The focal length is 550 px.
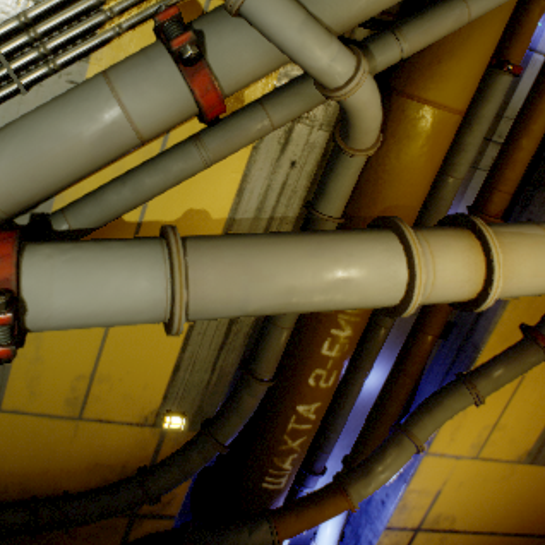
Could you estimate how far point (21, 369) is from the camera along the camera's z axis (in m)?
4.32

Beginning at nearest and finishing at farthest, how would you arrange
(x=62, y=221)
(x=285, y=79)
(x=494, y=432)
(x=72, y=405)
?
(x=62, y=221)
(x=285, y=79)
(x=72, y=405)
(x=494, y=432)

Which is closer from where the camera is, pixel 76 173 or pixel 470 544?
pixel 76 173

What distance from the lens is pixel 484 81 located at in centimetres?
454

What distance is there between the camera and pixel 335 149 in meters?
3.94

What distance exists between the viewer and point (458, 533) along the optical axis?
23.8 ft

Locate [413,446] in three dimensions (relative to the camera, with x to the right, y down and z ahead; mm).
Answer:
(1211, 1499, 5473)

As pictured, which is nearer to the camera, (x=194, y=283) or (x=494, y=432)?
(x=194, y=283)

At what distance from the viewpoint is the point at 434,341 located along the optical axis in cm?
569

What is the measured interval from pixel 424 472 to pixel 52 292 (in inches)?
197

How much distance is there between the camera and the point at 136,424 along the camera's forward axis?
4968mm

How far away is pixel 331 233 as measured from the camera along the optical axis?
3.46 m

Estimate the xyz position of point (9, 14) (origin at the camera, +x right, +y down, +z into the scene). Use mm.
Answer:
(-1644, -1609, 3039)

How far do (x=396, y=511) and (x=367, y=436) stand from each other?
113 cm

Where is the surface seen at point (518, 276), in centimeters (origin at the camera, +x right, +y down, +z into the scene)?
(151, -1, 377)

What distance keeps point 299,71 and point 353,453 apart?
4.12 meters

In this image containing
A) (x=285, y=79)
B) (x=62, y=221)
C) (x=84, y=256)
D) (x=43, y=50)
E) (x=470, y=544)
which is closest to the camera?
(x=84, y=256)

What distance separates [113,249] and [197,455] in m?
2.65

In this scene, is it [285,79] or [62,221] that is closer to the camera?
[62,221]

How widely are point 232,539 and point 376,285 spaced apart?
2.91m

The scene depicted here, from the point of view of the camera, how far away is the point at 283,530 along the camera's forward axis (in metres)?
5.16

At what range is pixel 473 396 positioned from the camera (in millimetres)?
5511

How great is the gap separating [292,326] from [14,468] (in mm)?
2691
